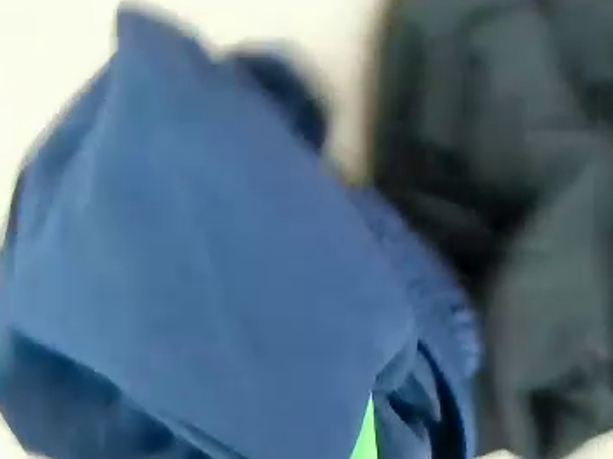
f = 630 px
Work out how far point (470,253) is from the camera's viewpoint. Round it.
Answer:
Roughly 26cm.
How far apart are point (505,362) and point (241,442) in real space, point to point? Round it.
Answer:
Roughly 17cm.
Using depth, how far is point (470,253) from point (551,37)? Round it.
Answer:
Roughly 10cm.
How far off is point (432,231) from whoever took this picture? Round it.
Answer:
Roughly 28cm.
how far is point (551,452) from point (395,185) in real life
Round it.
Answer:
Roughly 15cm.
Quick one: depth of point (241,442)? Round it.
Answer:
Roughly 12cm.
